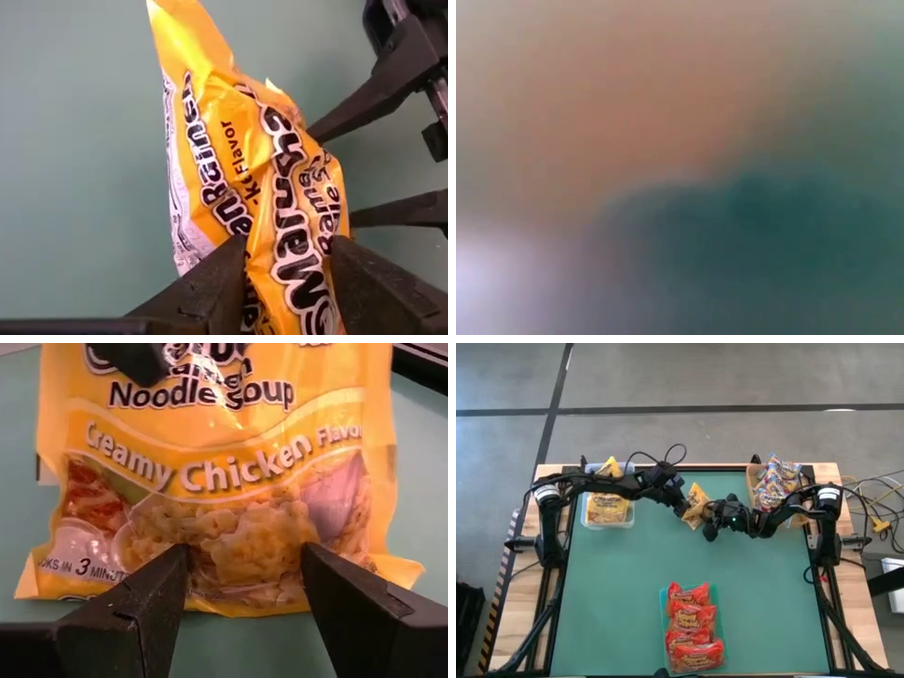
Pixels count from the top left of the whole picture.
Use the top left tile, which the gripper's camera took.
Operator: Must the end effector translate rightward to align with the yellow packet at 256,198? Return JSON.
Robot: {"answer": false}
